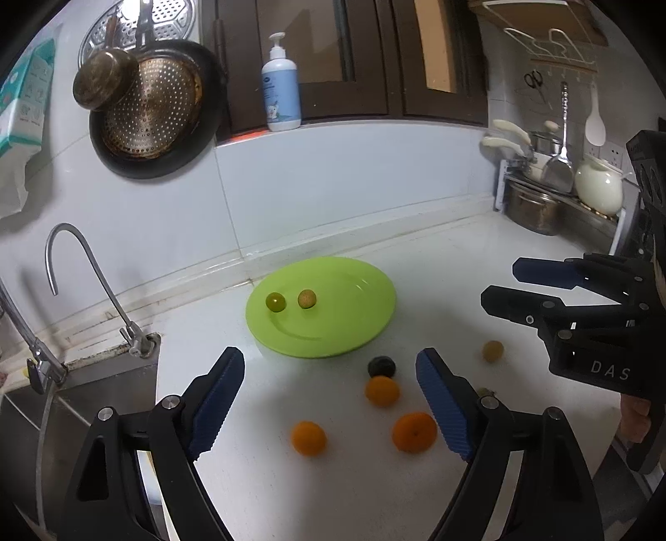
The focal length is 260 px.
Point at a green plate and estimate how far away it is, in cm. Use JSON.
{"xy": [354, 329], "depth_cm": 32.6}
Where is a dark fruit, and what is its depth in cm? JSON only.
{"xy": [381, 366], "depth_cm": 25.8}
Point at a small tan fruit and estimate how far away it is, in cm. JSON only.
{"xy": [307, 299], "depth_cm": 37.0}
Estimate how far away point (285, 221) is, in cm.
44.6
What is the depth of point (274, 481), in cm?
18.2
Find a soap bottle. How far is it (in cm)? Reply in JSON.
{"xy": [281, 88], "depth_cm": 31.9}
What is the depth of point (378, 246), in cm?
52.0
